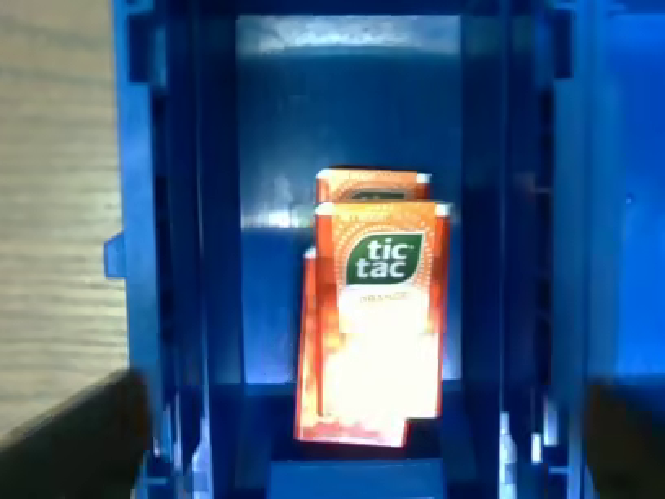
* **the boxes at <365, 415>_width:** 3.7 centimetres
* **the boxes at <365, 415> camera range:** 15.9 centimetres
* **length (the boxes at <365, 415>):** 6.4 centimetres
